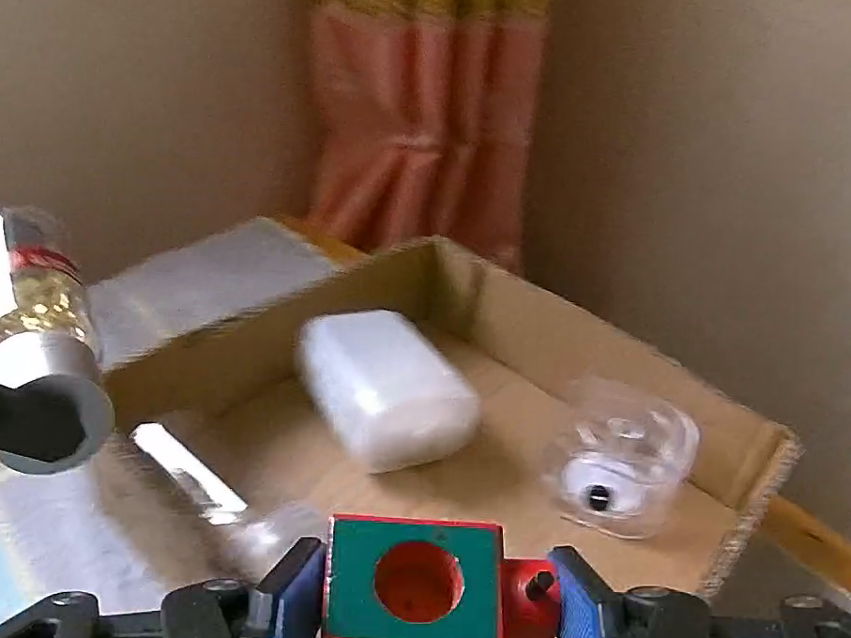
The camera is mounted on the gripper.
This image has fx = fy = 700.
Input: If this scene were split into depth-ordered layers for compositing, would the layer for the white bottle located at x=382, y=388 sit below the layer for the red toy train?
Output: Yes.
Input: A caption banner slides in from one edge of the photo. From which edge, bottom or top, must it come to cover the white bottle located at x=382, y=388 before the red toy train?
Output: Top.
Input: If you convert top-origin pixel y to y-up coordinates using y' = height - y, which has the smaller y', the white bottle located at x=382, y=388 or the red toy train?
Output: The red toy train.
